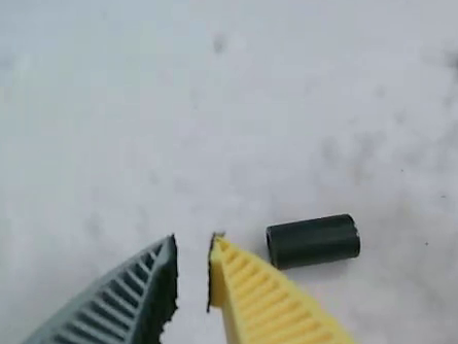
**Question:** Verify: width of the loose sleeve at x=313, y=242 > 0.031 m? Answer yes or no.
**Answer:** No

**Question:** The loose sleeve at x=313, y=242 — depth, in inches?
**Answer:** Around 6.8 in

